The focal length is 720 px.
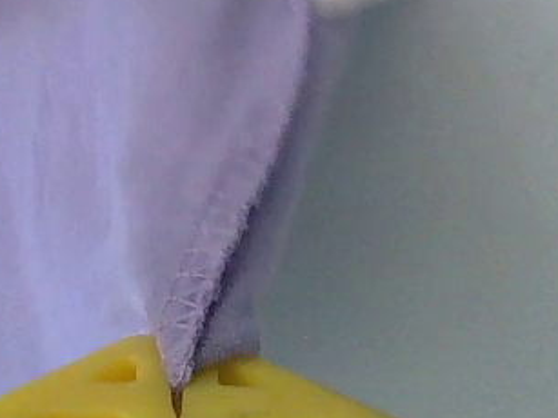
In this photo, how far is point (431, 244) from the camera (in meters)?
0.380

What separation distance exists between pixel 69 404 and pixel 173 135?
22.5cm

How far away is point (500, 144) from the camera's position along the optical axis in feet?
1.244

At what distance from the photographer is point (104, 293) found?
0.306 metres

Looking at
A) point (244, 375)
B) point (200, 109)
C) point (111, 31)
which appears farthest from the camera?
point (111, 31)

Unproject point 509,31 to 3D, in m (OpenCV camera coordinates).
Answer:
(0.123, -0.096, 0.395)

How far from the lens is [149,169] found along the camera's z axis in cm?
29.4

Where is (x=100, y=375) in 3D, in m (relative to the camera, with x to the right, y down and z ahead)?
(-0.020, 0.018, 0.080)

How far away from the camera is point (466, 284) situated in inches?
14.47

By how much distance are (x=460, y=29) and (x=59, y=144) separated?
9.10 inches

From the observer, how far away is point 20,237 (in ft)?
1.092

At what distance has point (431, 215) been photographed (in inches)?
15.14

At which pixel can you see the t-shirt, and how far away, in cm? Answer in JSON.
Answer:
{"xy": [49, 191], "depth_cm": 32.5}

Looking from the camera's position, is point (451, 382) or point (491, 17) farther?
point (491, 17)

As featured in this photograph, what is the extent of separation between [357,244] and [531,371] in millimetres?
102

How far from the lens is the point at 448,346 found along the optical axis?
0.363 meters

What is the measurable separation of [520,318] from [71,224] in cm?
20.9

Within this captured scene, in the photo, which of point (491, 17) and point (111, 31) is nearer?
point (111, 31)
